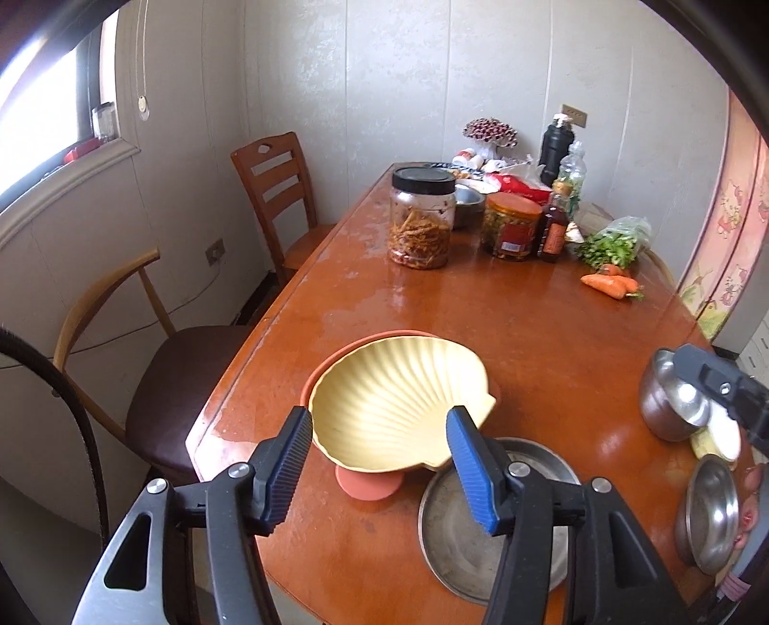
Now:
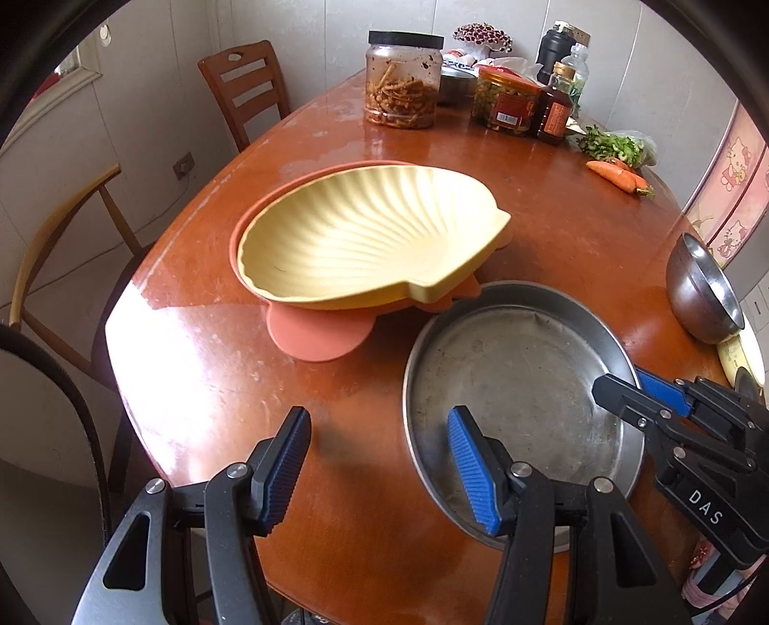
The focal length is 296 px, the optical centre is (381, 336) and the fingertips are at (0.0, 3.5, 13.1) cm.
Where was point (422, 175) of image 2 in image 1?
[437, 347]
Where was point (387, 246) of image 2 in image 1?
[411, 416]
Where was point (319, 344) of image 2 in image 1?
[368, 490]
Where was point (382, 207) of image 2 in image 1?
[408, 376]
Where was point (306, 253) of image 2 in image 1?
[354, 416]
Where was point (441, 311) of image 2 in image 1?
[445, 467]
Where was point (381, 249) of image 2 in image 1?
[407, 419]
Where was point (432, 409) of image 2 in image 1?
[436, 523]
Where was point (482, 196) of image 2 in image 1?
[479, 375]
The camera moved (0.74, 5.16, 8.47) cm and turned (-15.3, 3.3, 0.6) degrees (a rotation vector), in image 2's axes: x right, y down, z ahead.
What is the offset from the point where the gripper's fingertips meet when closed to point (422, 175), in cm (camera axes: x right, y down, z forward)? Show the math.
In image 1: (437, 347)
Lens distortion: too large to triangulate
Depth by eye ≈ 18.5 cm
Right of the camera ≈ 2.9 cm
Down from the camera ≈ -11.3 cm
Offset = (right, down, depth) − fingertips = (2.9, -11.3, 18.5) − (0.0, 3.5, 13.1) = (2.9, -14.8, 5.4) cm
Would closing now pinch that exact spot? no
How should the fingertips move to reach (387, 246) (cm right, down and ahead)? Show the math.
In image 1: (411, 416)
Lens distortion: small
With the camera's turn undone = (411, 416) rotated by (15.3, -3.3, -0.6) degrees = (393, 335)
Shift in y = 335 − 246 = 89 px
Pixels from centre = 335 − 336 = -1 px
Depth = (focal length × move down − pixels from centre × move ahead) ÷ shift = (296 × 5.16 − (-1) × 8.47) ÷ 89 = (1527.36 − (-8.47)) ÷ 89 = 1535.83 ÷ 89 = 17.3 cm
Right of the camera = (x − centre x) × depth ÷ focal length = (387 − 381) × 17.3 ÷ 296 = 0.4 cm
Down from the camera = (y − centre y) × depth ÷ focal length = (246 − 336) × 17.3 ÷ 296 = -5.3 cm
Offset = (right, down, depth) − fingertips = (0.4, -5.3, 17.3) − (0.0, 3.5, 13.1) = (0.4, -8.8, 4.2) cm
Would closing now pinch that exact spot? no
